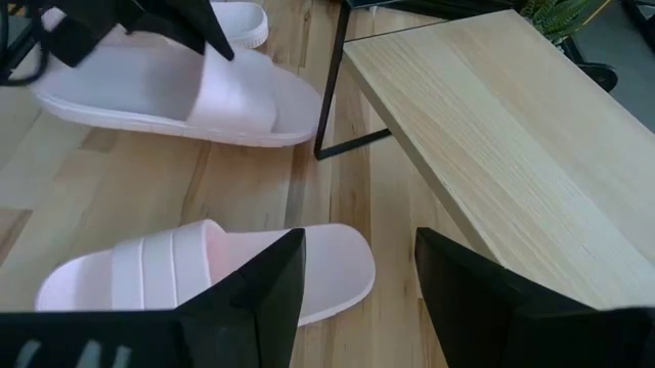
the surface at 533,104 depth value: 253 mm.
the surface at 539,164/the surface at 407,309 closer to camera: The surface at 539,164.
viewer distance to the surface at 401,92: 236 mm.
